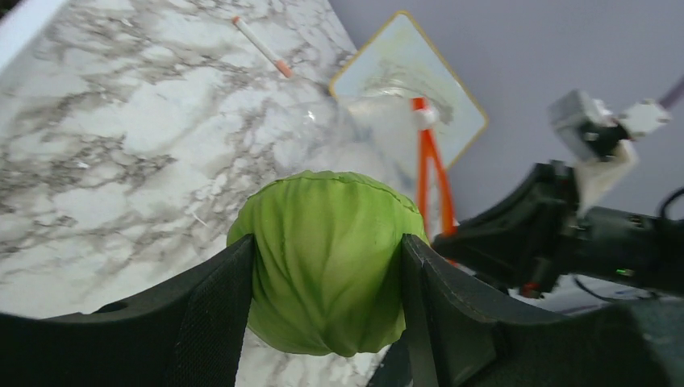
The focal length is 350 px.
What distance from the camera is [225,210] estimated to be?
1.387 feet

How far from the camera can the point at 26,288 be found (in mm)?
274

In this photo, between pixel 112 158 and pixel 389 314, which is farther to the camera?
pixel 112 158

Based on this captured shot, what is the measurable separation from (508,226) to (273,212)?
0.695ft

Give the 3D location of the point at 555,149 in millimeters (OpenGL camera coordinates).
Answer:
(447, 103, -738)

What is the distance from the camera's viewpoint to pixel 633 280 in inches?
9.98

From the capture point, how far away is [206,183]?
0.42 m

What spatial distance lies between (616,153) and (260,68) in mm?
498

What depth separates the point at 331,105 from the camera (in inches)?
26.10

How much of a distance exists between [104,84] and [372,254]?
0.40 meters

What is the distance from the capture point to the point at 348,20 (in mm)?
848

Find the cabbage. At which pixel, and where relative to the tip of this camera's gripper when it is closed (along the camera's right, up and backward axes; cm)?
[327, 258], offset (0.1, -0.3, 2.4)

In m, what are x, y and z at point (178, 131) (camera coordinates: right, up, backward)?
(-0.201, 0.081, -0.419)

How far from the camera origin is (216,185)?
427 mm

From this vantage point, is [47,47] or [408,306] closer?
[408,306]

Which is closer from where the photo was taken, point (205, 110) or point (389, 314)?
point (389, 314)

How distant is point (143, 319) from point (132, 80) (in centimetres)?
42.9

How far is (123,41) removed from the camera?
412 millimetres
